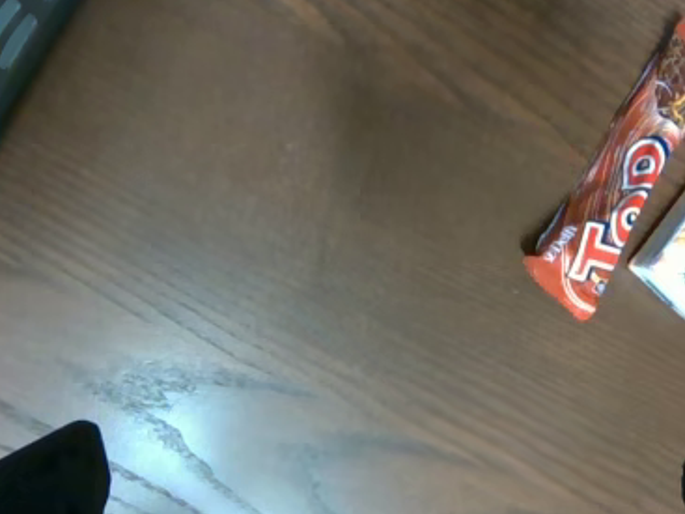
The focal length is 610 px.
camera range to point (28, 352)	32.8 centimeters.
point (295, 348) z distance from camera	33.6 centimeters.
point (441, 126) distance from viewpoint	33.9 centimeters.
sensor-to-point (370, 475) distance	34.0 centimeters.
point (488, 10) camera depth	33.9 centimeters.
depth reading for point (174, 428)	33.3 centimeters.
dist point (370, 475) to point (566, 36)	27.6 centimeters.
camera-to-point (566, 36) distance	34.2 centimeters.
